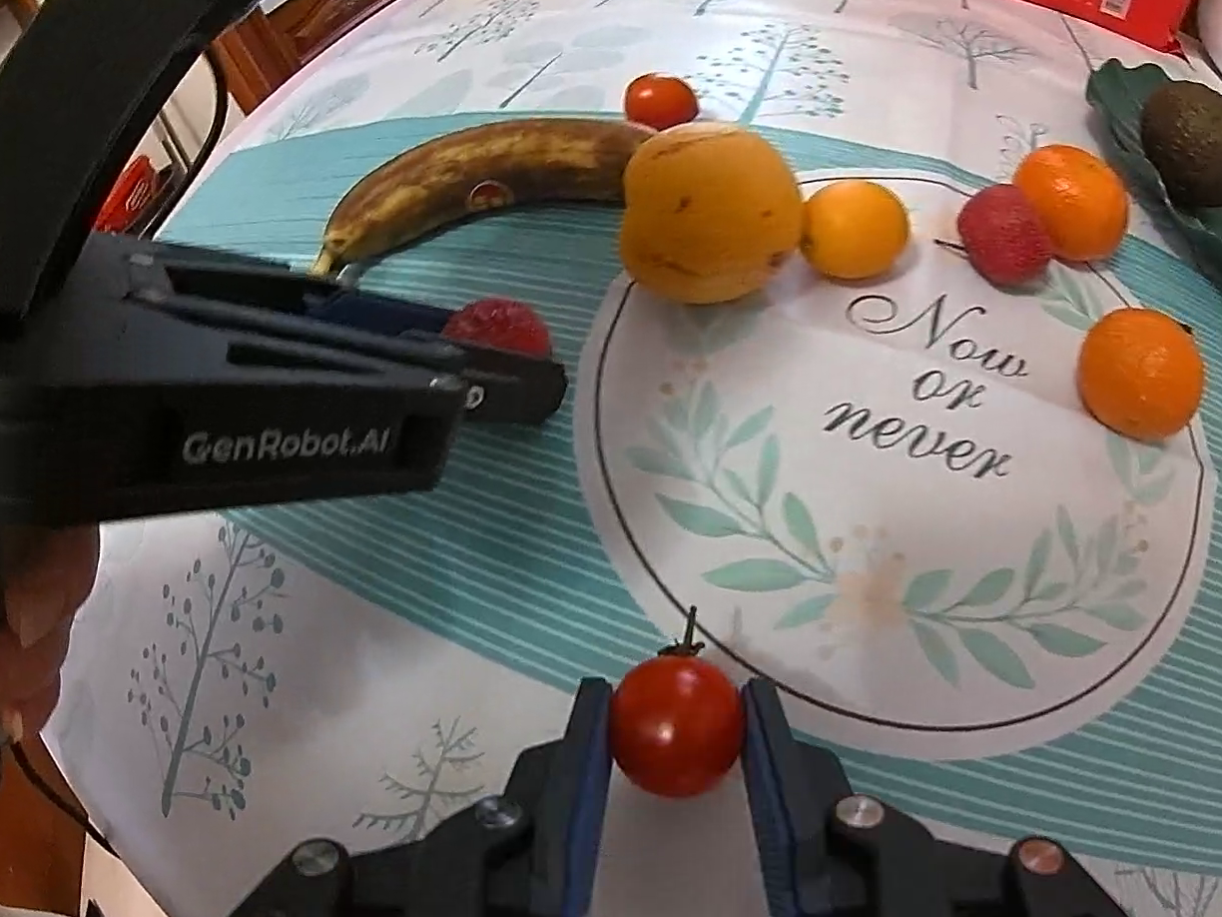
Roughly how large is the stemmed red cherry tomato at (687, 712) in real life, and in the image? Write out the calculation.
Real size ~ 2.7 cm
Opposite edges: (626, 775), (724, 675)
Apparent size = sqrt((724 - 626)**2 + (775 - 675)**2) = 140 px
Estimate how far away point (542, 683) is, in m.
0.144
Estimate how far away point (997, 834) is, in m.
0.117
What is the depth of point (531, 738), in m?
0.139
